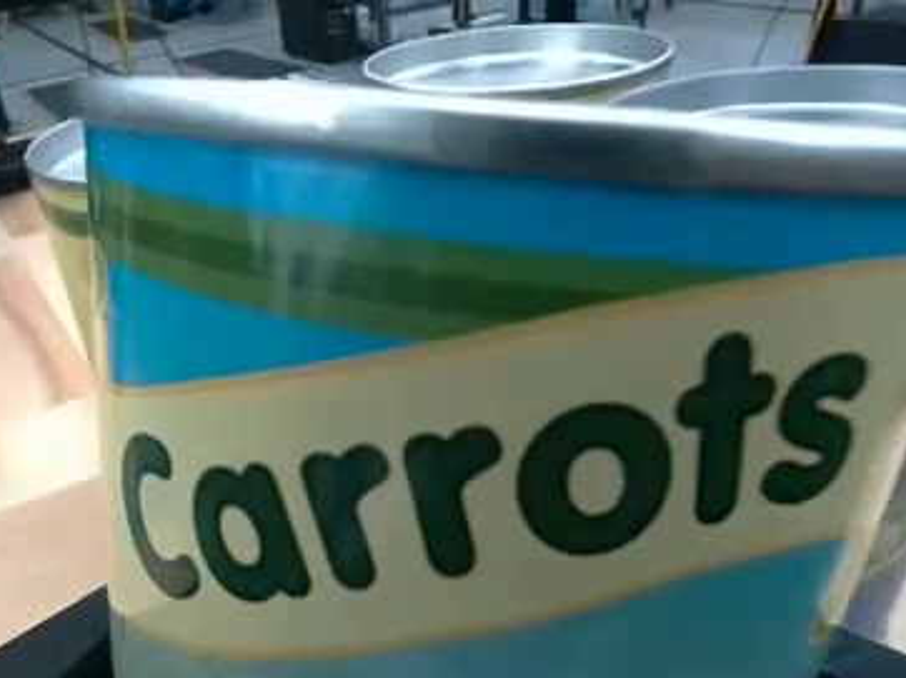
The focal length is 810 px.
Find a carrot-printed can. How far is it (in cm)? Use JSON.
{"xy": [516, 339], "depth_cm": 5.0}
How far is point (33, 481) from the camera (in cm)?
31.4
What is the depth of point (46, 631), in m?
0.083
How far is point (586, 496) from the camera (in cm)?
5.3
